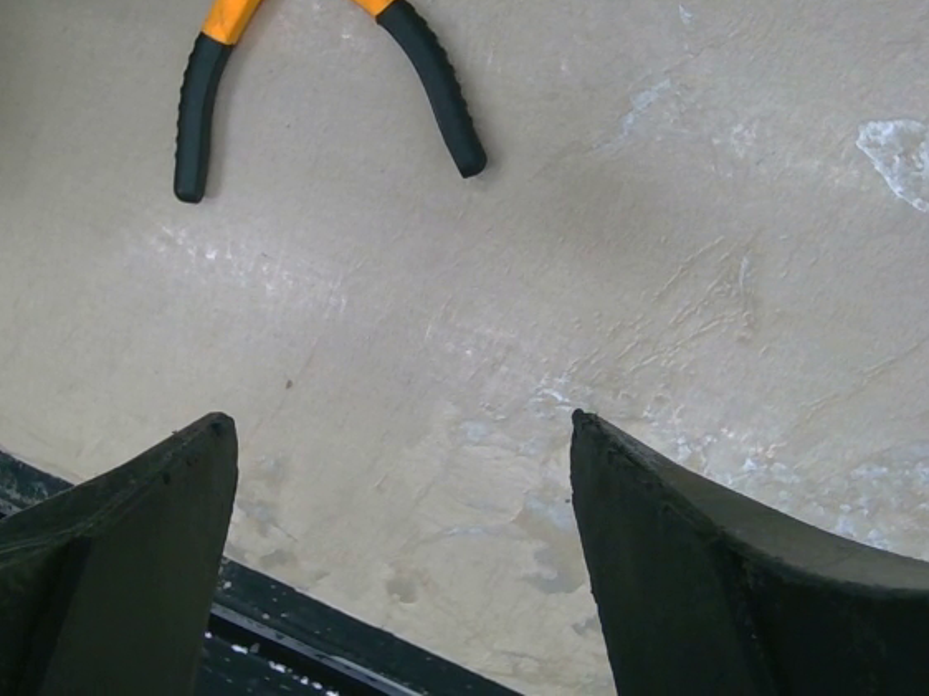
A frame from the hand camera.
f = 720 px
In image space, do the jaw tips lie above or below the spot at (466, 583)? above
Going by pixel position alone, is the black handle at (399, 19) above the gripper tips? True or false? true
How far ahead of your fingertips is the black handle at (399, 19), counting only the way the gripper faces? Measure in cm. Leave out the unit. 13.8
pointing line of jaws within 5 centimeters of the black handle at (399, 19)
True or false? true
